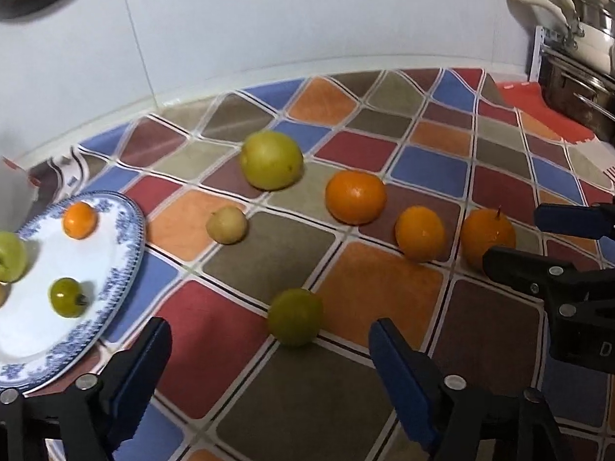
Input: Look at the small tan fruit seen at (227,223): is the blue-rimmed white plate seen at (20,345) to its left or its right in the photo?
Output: left
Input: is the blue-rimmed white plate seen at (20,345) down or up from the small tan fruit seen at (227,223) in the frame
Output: down
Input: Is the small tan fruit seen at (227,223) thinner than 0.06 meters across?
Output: yes
